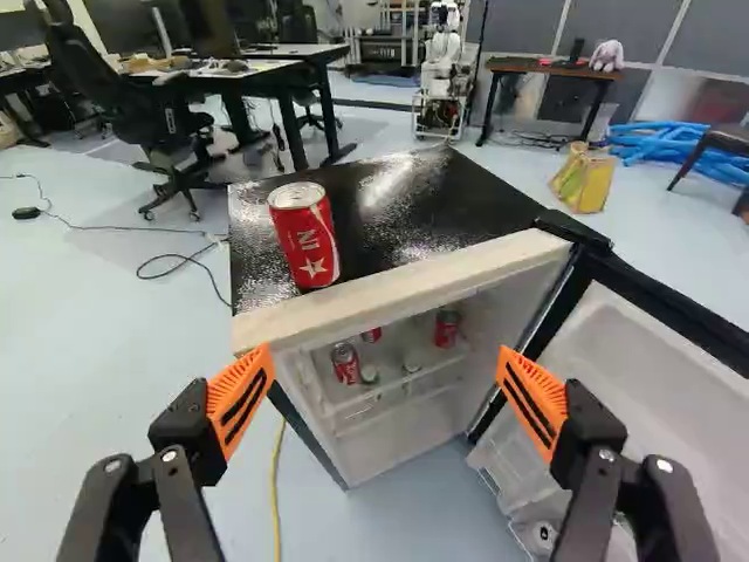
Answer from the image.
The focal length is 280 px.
### Which of the red can at (300, 205) or the drink can at (448, 319) does not have the other one to its left, from the camera's view?
The red can

### Would an on-camera flash light the red can at (300, 205) more strongly than the drink can at (448, 319)?
Yes

### Ignoring the half of the frame that the fridge at (547, 292) is in, which half remains to look at, right or left?
Left

### Is the red can at (300, 205)'s pixel column index in the image higher than the drink can at (448, 319)'s?
No

